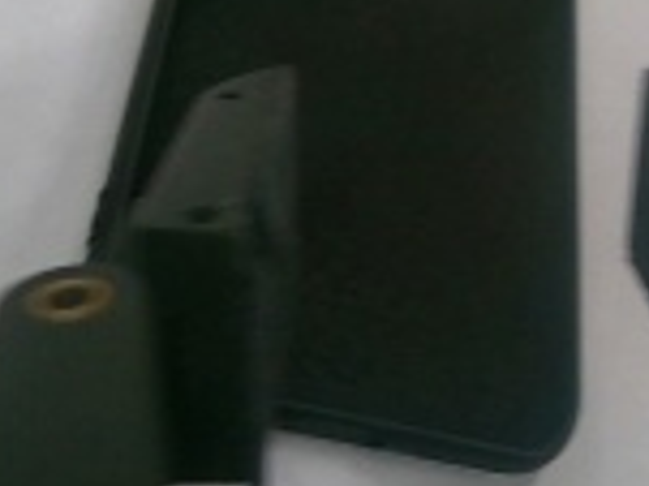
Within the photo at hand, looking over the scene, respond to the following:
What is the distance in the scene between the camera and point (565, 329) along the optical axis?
16.1 centimetres

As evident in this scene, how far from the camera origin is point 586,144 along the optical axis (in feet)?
0.601

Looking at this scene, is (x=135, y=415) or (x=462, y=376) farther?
(x=462, y=376)

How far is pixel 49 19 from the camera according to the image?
14.8 cm

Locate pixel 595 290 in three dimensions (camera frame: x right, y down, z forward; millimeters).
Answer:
(50, 9, 172)

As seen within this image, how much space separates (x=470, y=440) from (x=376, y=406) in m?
0.016

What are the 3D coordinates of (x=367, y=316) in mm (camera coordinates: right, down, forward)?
(7, 11, 149)

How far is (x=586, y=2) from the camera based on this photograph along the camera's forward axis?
19.8cm

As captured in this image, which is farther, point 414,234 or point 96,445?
point 414,234

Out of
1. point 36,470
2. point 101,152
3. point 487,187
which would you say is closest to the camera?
point 36,470

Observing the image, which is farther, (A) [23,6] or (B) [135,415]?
(A) [23,6]

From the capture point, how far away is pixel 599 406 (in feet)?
0.535

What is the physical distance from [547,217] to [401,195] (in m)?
0.029

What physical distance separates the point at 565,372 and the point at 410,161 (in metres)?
0.044

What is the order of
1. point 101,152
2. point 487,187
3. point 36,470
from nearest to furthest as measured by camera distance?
point 36,470 < point 101,152 < point 487,187

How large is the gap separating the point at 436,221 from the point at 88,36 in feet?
0.213

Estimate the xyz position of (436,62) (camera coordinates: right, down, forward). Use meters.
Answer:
(0.021, -0.034, 0.171)

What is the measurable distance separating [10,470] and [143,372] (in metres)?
0.011

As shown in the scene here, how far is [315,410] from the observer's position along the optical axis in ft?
0.458

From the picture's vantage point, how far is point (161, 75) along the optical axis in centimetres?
14.9

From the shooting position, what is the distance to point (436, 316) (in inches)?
6.01

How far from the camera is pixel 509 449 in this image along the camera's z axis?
0.149 metres
